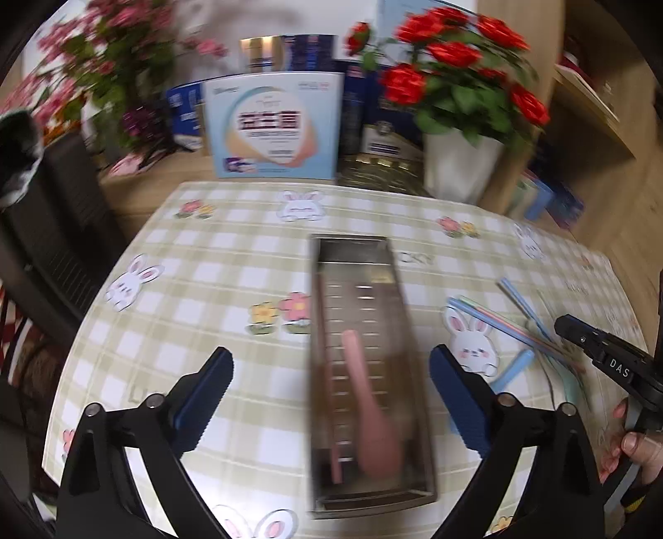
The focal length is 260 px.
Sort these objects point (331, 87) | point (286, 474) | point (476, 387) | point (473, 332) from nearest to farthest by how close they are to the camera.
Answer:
point (476, 387) < point (286, 474) < point (473, 332) < point (331, 87)

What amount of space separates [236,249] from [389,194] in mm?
294

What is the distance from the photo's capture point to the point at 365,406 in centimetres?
20.7

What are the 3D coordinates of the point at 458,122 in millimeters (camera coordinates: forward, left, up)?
(324, -212, 252)

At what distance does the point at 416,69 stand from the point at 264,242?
1.168 ft

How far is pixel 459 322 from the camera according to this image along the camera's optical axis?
0.28 m

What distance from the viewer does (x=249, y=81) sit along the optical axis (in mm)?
361

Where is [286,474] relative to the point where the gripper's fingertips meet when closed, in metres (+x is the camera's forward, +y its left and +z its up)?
(0.034, 0.036, -0.132)

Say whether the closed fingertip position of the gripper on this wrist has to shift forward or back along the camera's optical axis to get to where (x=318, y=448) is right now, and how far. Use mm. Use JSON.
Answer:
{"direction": "forward", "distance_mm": 51}

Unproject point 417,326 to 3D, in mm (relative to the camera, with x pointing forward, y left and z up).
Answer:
(272, -98, -57)

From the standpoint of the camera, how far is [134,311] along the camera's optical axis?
0.821ft

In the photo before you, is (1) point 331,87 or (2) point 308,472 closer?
(2) point 308,472

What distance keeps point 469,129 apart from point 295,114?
314 millimetres

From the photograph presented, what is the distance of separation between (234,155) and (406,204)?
1.224 feet

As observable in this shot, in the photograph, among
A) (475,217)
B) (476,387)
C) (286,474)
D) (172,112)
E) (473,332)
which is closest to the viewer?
(476,387)

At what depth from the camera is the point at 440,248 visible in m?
0.36

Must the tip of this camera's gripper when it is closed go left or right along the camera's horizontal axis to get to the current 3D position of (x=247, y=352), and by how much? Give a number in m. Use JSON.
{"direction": "left", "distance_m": 0.082}

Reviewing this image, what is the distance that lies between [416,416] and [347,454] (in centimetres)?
7.4

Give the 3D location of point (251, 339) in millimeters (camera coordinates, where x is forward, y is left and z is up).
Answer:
(249, 80, -66)

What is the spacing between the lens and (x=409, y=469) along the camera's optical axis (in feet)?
0.56

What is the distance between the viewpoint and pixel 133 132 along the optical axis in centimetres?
52.4

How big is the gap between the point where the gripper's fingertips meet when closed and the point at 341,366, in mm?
119

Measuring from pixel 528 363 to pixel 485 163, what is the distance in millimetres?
350

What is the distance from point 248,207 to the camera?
1.309 ft

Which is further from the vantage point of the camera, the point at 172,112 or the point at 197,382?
the point at 172,112

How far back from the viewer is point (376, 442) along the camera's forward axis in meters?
0.19

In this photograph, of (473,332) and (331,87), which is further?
(331,87)
